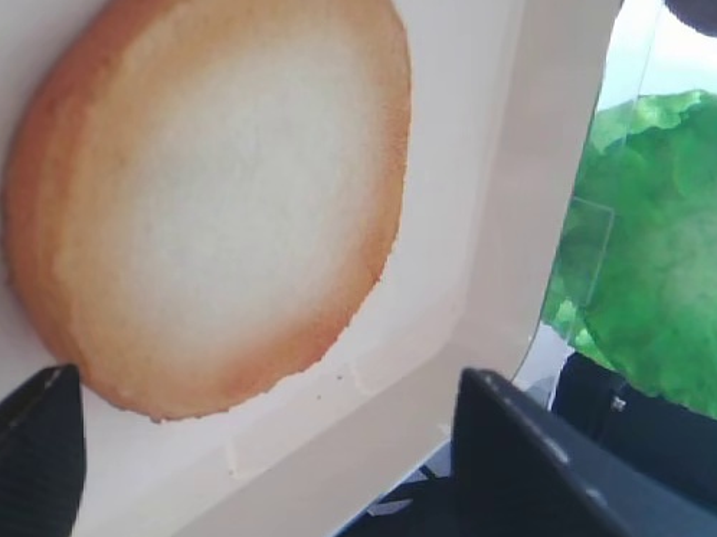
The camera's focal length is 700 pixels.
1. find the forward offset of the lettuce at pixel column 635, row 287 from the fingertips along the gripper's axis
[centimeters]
13.9 centimeters
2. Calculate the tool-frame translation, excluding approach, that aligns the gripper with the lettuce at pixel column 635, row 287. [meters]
0.140 meters to the right, then 0.047 meters down
